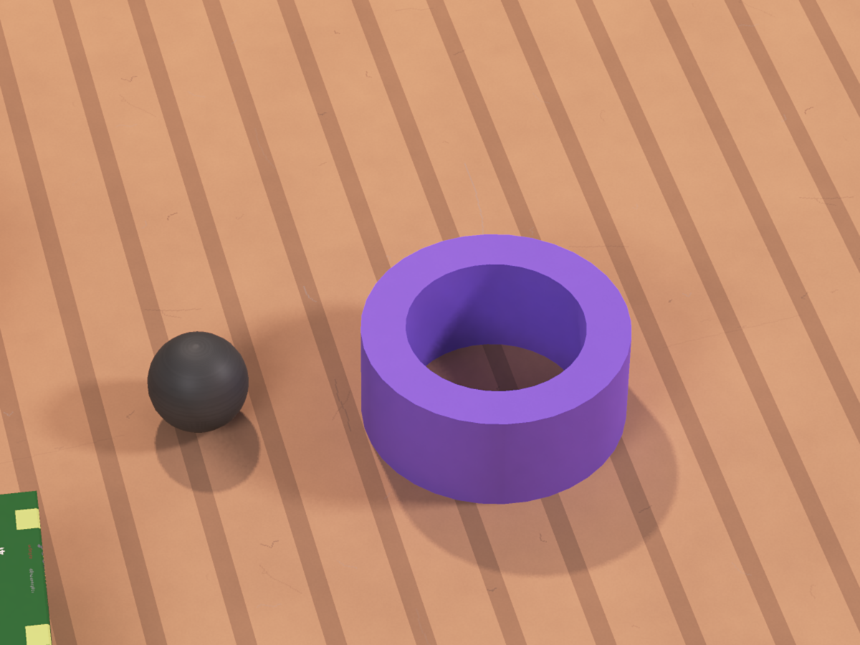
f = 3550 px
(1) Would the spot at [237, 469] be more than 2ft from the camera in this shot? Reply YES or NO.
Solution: YES
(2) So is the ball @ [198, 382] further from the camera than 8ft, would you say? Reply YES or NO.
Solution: NO
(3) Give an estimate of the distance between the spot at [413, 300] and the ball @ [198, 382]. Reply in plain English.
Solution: roughly 0.3ft
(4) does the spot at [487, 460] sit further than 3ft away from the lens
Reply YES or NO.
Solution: YES
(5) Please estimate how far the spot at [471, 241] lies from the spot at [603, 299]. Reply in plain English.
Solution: About 0.2ft.
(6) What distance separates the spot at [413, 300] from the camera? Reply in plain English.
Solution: Around 4.9ft.
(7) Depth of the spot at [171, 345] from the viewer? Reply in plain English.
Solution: 4.9ft, roughly.
